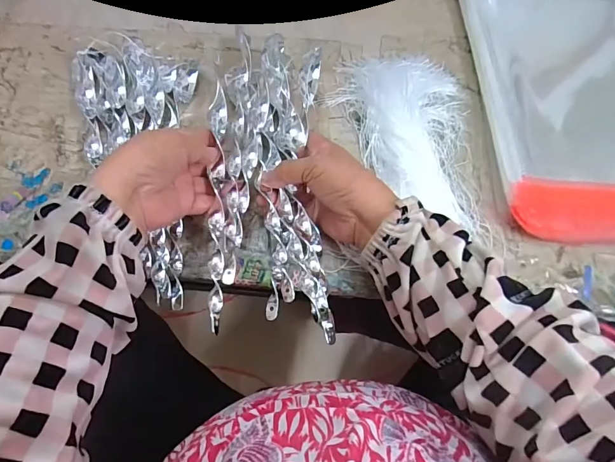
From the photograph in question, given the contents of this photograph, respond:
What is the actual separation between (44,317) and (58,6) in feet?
1.641

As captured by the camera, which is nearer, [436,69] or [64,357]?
[64,357]

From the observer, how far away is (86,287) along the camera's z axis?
0.221 metres

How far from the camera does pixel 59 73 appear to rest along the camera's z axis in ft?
1.471

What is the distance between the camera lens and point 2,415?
0.179m

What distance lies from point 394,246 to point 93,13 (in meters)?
0.510

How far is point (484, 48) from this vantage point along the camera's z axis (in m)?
0.494

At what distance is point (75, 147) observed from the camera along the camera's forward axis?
1.315 feet

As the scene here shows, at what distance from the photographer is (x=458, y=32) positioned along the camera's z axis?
21.07 inches

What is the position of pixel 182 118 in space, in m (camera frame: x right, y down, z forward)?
(-0.144, -0.128, 0.432)

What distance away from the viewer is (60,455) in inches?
7.66

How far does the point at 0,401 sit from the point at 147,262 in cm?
16.7

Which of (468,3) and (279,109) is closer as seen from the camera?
(279,109)

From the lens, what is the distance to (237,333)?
3.307ft

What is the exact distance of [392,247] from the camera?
307 mm

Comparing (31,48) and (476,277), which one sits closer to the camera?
(476,277)

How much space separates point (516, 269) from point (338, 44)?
338 millimetres

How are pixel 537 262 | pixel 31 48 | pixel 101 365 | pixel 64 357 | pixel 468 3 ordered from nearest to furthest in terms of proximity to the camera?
pixel 64 357
pixel 101 365
pixel 537 262
pixel 31 48
pixel 468 3

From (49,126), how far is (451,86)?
469mm

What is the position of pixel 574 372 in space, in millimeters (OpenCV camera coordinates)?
(144, 77, 229)

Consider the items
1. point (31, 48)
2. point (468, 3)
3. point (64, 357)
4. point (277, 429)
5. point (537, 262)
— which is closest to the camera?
point (64, 357)

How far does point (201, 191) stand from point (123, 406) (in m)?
0.303

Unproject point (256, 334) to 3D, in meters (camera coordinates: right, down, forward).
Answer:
(-0.135, 0.271, 1.013)
